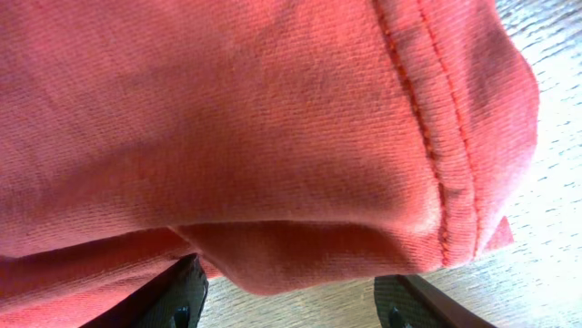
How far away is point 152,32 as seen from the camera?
2.46 inches

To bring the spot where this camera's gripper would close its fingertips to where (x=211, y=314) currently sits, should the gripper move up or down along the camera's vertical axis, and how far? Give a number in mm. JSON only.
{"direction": "down", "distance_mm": 26}

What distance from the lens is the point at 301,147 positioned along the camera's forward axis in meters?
0.067

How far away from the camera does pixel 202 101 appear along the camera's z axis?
0.224ft

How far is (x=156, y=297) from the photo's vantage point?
0.214ft

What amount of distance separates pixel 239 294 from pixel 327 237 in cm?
5.2

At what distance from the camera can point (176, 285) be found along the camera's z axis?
0.075 metres

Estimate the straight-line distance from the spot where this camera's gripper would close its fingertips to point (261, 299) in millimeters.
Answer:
26

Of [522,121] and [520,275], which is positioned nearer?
[522,121]

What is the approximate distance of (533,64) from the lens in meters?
0.068

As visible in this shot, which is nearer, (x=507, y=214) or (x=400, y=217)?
(x=400, y=217)

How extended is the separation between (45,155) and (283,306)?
9.3 centimetres

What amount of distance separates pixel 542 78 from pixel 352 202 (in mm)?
55

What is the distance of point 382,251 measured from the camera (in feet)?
0.249

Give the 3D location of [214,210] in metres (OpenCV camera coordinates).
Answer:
(-0.019, 0.012, 0.074)

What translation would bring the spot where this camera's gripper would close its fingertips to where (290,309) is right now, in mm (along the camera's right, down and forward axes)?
(1, 22, 21)

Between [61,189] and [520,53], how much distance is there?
11.5 centimetres

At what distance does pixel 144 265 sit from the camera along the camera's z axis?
9.0 cm

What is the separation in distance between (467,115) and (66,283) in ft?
0.397

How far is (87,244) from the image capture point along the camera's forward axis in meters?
0.092

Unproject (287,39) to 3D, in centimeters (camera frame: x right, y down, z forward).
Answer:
(0.0, -2.5, 6.1)

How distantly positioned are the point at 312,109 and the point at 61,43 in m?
0.056

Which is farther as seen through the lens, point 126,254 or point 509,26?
point 126,254

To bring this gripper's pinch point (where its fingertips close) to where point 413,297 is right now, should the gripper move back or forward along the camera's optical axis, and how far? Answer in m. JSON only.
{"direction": "back", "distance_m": 0.025}

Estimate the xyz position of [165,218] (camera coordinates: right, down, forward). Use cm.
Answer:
(-3.2, 1.4, 7.6)
